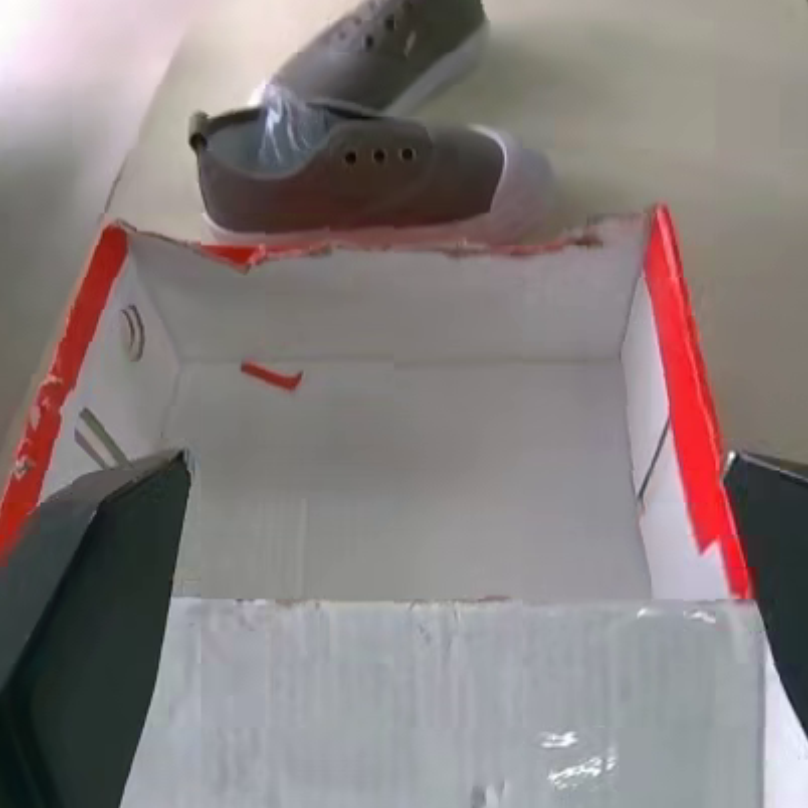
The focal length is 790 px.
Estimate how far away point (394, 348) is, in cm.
33.0
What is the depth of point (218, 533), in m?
0.300
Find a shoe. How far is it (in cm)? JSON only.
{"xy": [419, 35], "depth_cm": 39.4}
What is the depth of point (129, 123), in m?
0.445
